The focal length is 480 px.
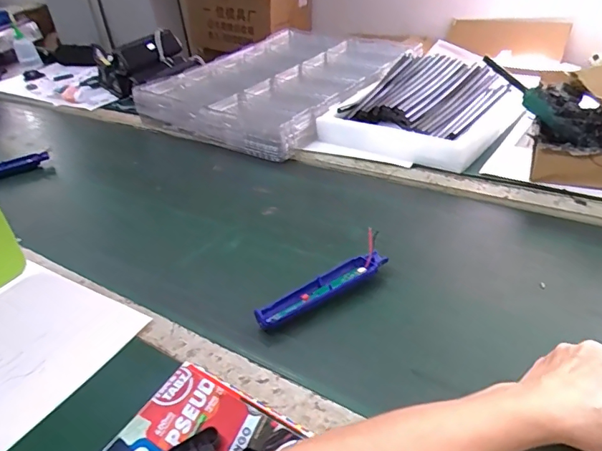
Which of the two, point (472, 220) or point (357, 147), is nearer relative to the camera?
point (472, 220)

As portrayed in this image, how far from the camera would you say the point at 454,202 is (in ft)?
2.307

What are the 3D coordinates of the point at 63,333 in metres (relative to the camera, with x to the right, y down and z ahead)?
(-0.279, 0.127, 0.562)

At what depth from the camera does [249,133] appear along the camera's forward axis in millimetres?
884

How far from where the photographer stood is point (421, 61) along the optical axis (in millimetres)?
1036

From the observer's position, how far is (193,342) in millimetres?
526

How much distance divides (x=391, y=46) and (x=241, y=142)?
2.092ft

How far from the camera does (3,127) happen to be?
1294 millimetres

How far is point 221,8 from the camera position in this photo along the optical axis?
8.485ft

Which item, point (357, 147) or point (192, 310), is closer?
point (192, 310)

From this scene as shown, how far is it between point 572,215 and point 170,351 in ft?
1.798

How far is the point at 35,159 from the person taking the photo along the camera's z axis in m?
1.001

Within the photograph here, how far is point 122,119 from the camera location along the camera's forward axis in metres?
1.210

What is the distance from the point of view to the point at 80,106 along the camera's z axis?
1330 mm

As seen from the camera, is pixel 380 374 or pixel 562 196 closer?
pixel 380 374

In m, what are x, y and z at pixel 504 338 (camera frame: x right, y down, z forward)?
(0.203, 0.113, 0.478)

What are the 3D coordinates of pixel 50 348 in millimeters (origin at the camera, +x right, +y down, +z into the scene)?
(-286, 140, 546)

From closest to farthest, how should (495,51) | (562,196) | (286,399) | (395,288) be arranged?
1. (286,399)
2. (395,288)
3. (562,196)
4. (495,51)

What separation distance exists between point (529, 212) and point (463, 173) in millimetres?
121

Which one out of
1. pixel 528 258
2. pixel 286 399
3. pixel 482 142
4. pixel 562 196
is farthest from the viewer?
pixel 482 142

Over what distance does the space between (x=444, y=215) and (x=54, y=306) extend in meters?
0.525

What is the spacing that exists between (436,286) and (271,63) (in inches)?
39.31

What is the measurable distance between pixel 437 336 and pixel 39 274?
524 millimetres
